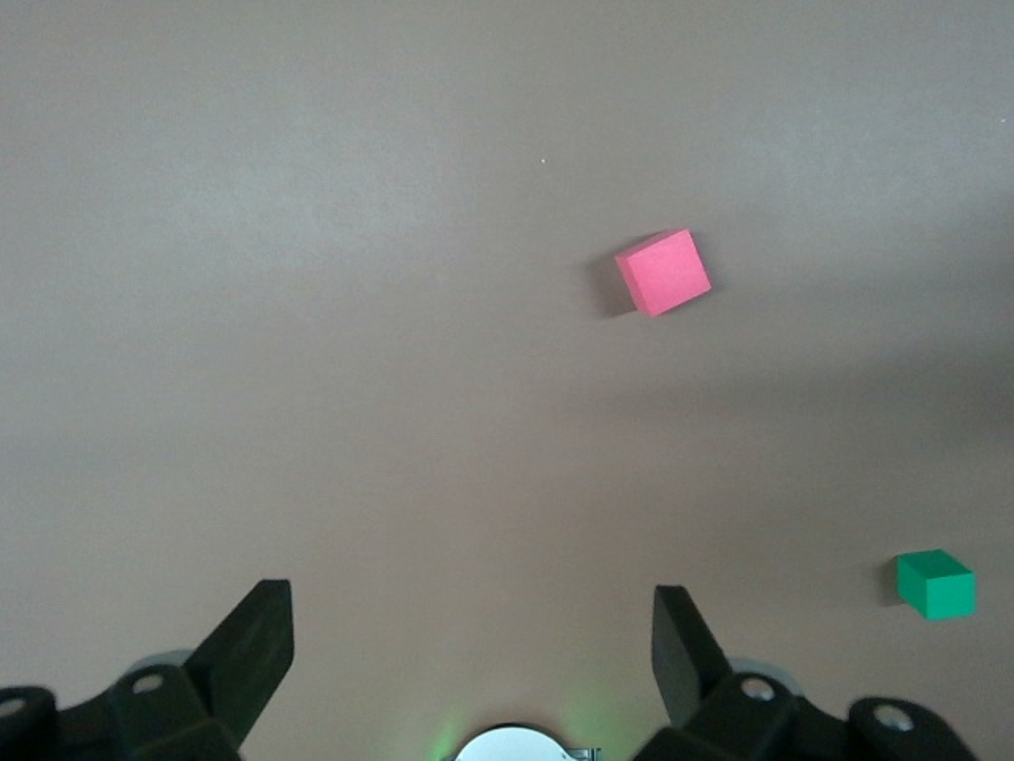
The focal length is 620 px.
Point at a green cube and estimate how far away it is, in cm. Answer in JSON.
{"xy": [935, 582], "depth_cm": 62.9}
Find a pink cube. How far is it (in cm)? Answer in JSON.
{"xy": [663, 270], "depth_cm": 54.5}
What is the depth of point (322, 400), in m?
0.633
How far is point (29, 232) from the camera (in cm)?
59.3
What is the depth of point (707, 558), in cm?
67.5
